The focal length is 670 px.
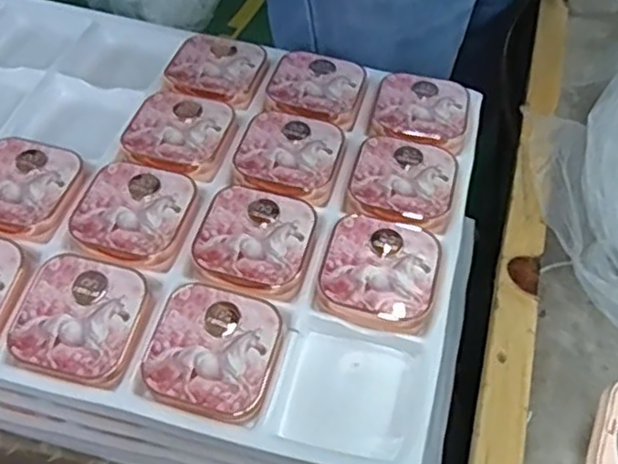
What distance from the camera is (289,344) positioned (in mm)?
435

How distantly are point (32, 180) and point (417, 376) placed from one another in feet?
0.999

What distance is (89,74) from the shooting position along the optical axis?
0.610m

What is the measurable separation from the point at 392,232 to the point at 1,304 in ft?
0.860

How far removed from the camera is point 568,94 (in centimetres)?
62.3

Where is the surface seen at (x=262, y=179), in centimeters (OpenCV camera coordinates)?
(-3.4, -3.9, 49.8)

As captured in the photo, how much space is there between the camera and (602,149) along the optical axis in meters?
0.507

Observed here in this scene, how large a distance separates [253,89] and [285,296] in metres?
0.198

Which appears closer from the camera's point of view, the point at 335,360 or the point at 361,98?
the point at 335,360

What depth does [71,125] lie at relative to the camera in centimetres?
55.6

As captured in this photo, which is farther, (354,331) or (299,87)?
(299,87)

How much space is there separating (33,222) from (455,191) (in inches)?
11.88

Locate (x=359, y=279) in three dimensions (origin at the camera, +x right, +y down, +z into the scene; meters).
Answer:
(0.033, 0.031, 0.446)

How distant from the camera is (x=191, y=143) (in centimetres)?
51.5

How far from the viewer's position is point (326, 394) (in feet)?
1.426

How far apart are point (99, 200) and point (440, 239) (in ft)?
0.796

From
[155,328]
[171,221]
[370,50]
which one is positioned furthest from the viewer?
[370,50]

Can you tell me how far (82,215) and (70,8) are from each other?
27.3 cm

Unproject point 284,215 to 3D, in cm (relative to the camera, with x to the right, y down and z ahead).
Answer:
(-1.7, -1.2, 47.4)

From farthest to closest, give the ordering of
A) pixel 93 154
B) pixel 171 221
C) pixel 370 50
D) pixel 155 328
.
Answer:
pixel 370 50 → pixel 93 154 → pixel 171 221 → pixel 155 328

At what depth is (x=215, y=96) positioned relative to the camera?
555 millimetres

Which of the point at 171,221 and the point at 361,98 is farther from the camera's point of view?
the point at 361,98

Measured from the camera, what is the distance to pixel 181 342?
0.420m
